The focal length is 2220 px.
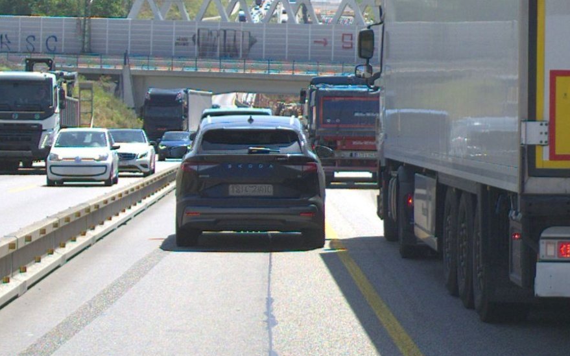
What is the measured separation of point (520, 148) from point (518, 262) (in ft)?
4.09

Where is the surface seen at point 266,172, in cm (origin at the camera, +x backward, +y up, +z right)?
(-2584, 7, -21)

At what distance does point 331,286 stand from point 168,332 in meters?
4.68

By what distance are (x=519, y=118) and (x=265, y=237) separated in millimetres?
13410

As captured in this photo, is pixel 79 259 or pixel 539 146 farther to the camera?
pixel 79 259

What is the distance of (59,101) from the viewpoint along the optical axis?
228 ft

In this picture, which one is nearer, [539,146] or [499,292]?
[539,146]

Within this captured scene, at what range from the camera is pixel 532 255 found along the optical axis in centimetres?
1616

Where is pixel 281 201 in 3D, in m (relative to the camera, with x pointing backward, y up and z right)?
(-25.79, -0.27, -0.04)

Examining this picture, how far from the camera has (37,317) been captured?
17015 mm

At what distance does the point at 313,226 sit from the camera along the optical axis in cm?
2606

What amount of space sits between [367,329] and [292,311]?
1.60 meters

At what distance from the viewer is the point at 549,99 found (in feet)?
44.2

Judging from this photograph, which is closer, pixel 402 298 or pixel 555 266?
pixel 555 266

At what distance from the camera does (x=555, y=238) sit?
13734mm

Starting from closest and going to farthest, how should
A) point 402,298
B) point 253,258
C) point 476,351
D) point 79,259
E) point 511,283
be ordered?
point 476,351
point 511,283
point 402,298
point 79,259
point 253,258

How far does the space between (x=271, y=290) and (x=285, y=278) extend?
116 centimetres

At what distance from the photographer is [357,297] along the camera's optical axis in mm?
19161

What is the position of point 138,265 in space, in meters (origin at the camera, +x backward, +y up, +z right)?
(-22.91, -0.90, -1.51)

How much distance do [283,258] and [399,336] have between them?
8733mm

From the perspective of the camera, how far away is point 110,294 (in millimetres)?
19181

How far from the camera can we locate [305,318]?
17.1m

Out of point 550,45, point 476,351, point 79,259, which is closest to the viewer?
point 550,45
